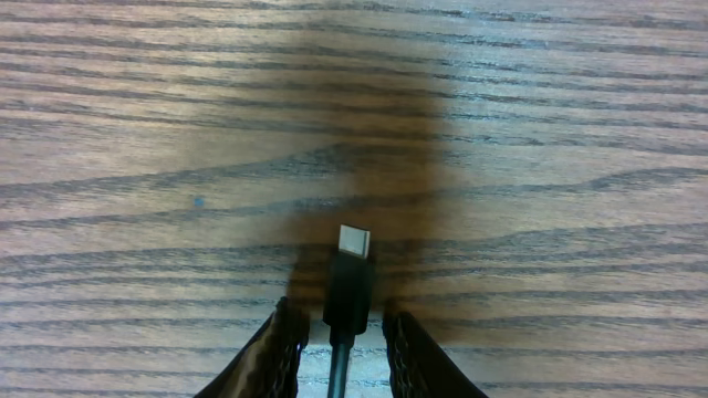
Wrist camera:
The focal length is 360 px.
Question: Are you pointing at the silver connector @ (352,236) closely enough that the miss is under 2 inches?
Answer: yes

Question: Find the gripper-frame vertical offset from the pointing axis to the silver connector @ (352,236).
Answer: up: 1.0 inches

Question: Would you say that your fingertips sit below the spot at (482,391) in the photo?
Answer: no

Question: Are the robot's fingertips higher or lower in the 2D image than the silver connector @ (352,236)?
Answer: lower

